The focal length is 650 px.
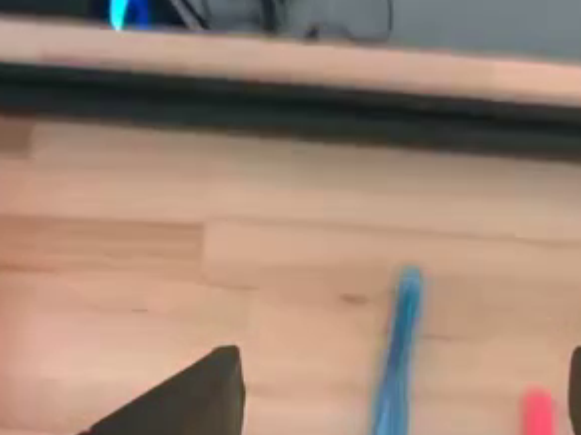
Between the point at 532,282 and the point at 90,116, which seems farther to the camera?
the point at 90,116

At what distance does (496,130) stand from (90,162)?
0.169 meters

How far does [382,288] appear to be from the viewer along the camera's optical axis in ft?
0.876

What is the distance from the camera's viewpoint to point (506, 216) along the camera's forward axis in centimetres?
26.4

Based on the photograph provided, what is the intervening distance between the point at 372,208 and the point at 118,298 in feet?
0.372

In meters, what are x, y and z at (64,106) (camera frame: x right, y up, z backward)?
(-0.092, 0.045, -0.281)

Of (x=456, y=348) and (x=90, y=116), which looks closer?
(x=456, y=348)

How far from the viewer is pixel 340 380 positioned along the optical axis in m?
0.266

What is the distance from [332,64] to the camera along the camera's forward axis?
0.879 ft

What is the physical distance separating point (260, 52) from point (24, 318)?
0.149 metres

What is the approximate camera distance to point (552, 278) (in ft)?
0.853

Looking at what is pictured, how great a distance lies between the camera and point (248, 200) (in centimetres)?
27.5

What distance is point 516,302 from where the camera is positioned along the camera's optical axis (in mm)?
261

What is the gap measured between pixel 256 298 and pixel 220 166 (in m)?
0.057

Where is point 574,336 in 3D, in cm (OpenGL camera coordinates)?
(11.9, -5.0, -25.7)

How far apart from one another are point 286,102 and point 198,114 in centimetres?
3.7

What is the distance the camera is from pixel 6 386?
28.0 cm

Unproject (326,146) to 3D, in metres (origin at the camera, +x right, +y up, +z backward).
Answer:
(0.016, 0.029, -0.274)

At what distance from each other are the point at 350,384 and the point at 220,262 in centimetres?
7.5

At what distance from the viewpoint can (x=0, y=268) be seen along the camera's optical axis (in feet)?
0.932
